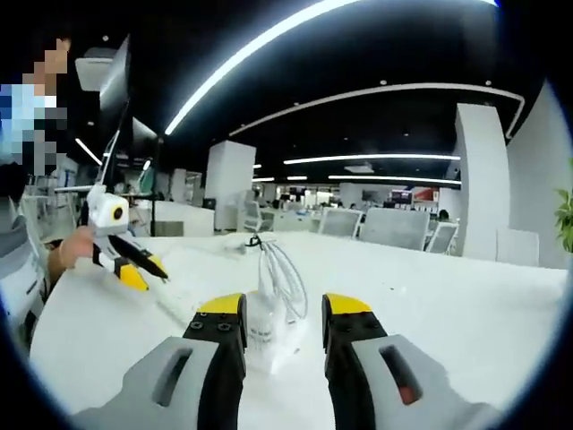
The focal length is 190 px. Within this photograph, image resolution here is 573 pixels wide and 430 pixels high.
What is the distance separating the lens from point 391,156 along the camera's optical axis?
12.872 feet

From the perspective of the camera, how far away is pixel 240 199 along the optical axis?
170.91 inches

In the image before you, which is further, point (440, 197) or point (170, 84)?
point (440, 197)

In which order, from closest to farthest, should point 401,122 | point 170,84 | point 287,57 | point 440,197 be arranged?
point 287,57
point 170,84
point 401,122
point 440,197

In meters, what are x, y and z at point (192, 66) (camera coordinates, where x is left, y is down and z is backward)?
(1.333, -2.146, -1.867)

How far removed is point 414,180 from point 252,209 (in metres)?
4.111

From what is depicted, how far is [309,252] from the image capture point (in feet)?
2.178

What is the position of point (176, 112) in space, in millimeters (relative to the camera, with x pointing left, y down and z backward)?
(2268, -2151, -3075)

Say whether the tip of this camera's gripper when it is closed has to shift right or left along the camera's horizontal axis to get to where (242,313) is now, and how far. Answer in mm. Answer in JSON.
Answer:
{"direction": "left", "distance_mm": 34}

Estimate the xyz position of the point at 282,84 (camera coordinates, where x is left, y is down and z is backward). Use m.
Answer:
(0.040, -2.016, -2.434)

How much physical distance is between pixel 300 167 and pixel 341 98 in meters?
2.736

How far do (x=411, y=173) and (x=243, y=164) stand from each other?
457.6 cm

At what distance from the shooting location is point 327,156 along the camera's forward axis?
4710 millimetres

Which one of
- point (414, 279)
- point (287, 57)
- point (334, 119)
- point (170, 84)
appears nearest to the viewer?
point (414, 279)

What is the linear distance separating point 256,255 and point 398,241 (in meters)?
0.834

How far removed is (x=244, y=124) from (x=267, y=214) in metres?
2.108

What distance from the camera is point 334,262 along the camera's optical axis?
0.554 metres

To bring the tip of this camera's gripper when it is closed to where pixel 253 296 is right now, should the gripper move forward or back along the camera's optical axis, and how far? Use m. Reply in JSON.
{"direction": "forward", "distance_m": 0.026}

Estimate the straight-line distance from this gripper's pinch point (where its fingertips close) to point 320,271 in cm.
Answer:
34.9

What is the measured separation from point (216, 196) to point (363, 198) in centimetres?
384.2

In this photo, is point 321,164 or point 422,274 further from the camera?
point 321,164

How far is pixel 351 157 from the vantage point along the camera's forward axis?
14.683 feet

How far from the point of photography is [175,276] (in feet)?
1.062

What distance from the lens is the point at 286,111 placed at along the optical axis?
3.084 meters

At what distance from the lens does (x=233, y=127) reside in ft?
13.444

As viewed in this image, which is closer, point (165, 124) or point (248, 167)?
point (165, 124)

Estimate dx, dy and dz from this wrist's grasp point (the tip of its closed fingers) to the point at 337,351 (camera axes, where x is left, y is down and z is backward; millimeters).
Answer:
(-10, 1, 67)
